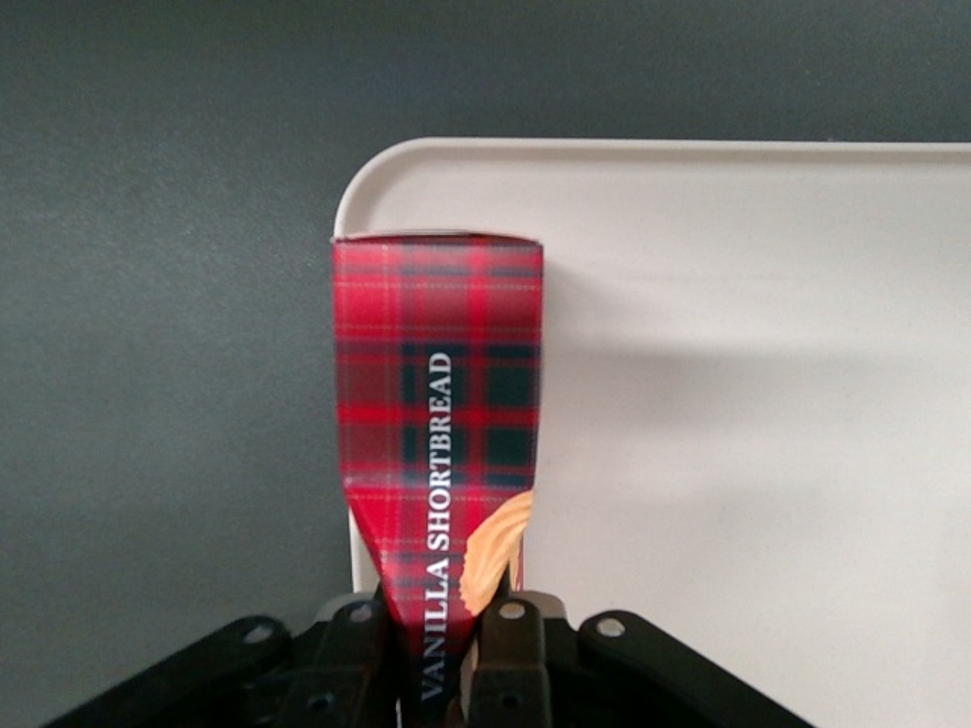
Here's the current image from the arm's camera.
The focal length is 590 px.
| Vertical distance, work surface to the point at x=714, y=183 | 0mm |
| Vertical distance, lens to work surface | 222mm |
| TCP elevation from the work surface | 66mm |
